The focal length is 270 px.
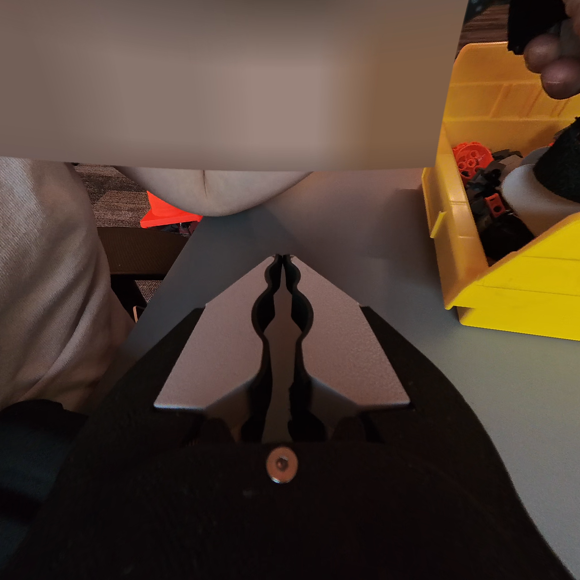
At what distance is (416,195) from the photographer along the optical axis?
0.261 meters

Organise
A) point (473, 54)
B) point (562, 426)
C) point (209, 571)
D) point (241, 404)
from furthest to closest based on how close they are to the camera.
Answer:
point (473, 54) > point (562, 426) > point (241, 404) > point (209, 571)

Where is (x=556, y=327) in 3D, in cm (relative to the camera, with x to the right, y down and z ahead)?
(15.3, 2.1, 15.6)

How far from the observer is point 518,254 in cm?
11.0

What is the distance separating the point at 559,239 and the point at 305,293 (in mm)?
97

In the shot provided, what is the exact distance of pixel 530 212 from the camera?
0.150m

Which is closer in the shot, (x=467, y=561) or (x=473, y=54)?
(x=467, y=561)

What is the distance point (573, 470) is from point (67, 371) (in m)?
0.274

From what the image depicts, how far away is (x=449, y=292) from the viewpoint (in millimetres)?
154

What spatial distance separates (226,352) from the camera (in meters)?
0.079

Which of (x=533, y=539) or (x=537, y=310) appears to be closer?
(x=533, y=539)

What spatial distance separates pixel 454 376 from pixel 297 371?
0.130 m

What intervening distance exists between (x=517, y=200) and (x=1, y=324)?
0.281 m

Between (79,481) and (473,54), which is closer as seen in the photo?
(79,481)

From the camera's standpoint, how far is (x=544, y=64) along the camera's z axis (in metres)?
0.122

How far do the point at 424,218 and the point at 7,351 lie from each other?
11.91 inches

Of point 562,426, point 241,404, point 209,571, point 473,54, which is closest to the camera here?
point 209,571

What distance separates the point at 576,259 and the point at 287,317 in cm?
14.8

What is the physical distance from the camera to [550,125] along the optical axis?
0.754ft

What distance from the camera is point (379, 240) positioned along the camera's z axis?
9.05 inches

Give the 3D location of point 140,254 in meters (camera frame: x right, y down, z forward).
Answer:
(-0.210, -0.051, 0.369)

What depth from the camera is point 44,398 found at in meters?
0.152

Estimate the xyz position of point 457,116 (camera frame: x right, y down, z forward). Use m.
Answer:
(0.153, -0.160, 0.240)
